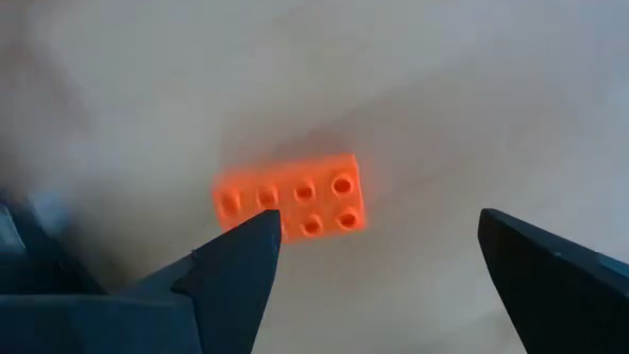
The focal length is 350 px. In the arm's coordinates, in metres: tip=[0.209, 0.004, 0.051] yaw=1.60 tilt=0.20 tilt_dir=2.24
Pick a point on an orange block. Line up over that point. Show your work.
Orange block: at (292, 197)
Going straight down, the gripper lands at: (351, 188)
Error right in the image ≈ -0.025 m
Error up in the image ≈ -0.004 m
Image right, in the arm's axes = (cos(yaw), sin(yaw)) = (cos(1.60), sin(1.60)) = (-0.029, 1.000)
Image up, in the arm's axes = (-sin(yaw), cos(yaw)) = (-1.000, -0.029)
Move = error right · image right + error up · image up = -0.025 · (-0.029, 1.000) + (-0.004) · (-1.000, -0.029) = (0.005, -0.025) m
New position = tip + move = (0.209, 0.004) + (0.005, -0.025) = (0.214, -0.021) m
Length of the move = √(0.005² + (-0.025)²) = 0.025 m
Already lined up (within 0.02 m)? 0.025 ≥ 0.02, so no
